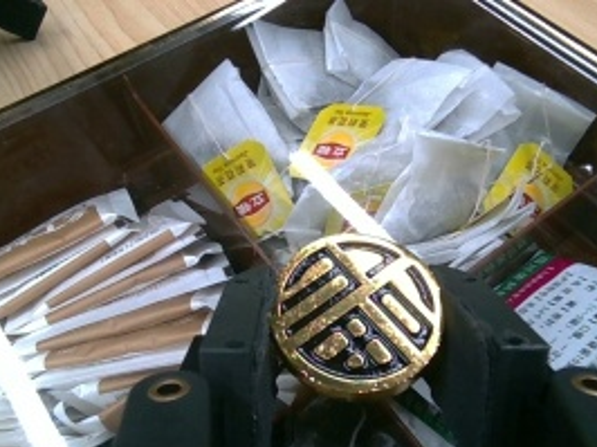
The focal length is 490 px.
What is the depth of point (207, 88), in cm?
17.6
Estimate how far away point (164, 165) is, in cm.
17.9
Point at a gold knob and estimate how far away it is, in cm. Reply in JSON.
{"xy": [355, 315], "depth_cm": 8.7}
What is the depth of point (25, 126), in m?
0.16
